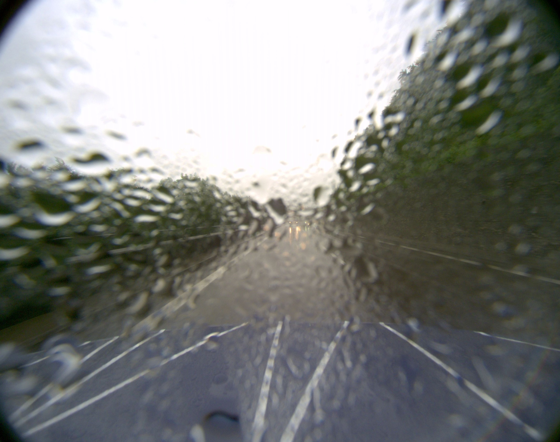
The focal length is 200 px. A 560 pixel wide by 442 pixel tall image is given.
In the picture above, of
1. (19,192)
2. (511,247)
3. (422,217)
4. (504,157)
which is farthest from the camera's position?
(19,192)

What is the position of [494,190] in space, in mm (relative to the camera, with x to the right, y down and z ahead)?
(8282, -1274, 7640)

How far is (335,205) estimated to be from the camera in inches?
1495

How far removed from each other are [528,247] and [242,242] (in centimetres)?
1286

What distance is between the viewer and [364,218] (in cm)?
2034

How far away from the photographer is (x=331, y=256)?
883cm

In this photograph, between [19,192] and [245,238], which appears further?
[19,192]

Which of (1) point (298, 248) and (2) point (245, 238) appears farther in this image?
(2) point (245, 238)

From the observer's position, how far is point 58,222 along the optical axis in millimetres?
14144

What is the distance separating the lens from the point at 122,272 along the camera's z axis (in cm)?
436

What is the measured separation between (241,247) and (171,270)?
5862 millimetres

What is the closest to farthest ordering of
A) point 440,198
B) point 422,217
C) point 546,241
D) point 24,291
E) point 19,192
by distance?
point 24,291
point 546,241
point 440,198
point 422,217
point 19,192

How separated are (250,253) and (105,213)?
49.7ft

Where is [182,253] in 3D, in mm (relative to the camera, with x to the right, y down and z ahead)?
(-3420, 1066, 6853)

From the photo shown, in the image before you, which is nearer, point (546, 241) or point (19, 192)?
point (546, 241)

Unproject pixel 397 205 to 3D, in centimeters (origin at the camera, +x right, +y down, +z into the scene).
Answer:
(855, -130, 1443)

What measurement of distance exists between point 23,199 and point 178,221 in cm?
1504

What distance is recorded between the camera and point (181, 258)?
22.3ft

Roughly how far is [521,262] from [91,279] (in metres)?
11.3

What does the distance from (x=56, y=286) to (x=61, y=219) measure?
57.0 ft

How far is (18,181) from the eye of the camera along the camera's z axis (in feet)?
54.6

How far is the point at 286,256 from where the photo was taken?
8841 mm

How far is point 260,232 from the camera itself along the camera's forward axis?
76.5 ft
